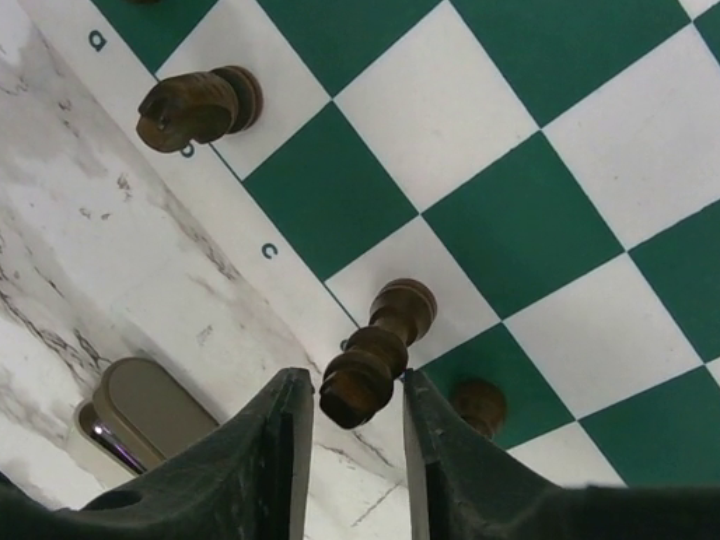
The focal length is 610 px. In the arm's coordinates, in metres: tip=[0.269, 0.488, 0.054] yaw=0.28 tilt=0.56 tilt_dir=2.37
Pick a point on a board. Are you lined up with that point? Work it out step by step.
Board: at (632, 146)
Going straight down, the gripper lands at: (356, 380)
Error right in the image ≈ 0.057 m
Error up in the image ≈ 0.054 m
Image right, in the arm's axes = (cos(yaw), sin(yaw)) = (cos(0.28), sin(0.28)) = (0.961, 0.276)
Image up, in the arm's axes = (-sin(yaw), cos(yaw)) = (-0.276, 0.961)
Move = error right × image right + error up × image up = 0.057 × (0.961, 0.276) + 0.054 × (-0.276, 0.961) = (0.040, 0.068) m
New position = tip + move = (0.269, 0.488) + (0.040, 0.068) = (0.309, 0.556) m
Distance to move = √(0.040² + 0.068²) = 0.079 m
Lined up (within 0.02 m)? 0.079 ≥ 0.02, so no
